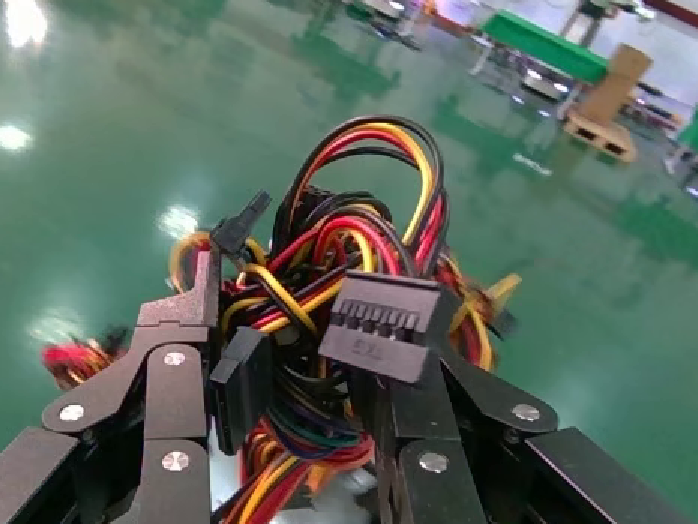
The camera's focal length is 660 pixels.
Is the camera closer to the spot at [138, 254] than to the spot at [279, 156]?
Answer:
Yes.
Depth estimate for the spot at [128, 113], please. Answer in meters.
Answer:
Its depth is about 2.6 metres.
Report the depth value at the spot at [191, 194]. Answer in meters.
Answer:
I'd say 2.3 metres.
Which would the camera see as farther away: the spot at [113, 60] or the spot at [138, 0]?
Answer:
I'd go with the spot at [138, 0].
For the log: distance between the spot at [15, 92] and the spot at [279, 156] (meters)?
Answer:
Roughly 1.1 metres in a straight line.
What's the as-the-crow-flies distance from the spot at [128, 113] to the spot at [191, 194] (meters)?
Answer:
The distance is about 0.6 metres.
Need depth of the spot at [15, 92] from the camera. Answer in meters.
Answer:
About 2.4 metres.
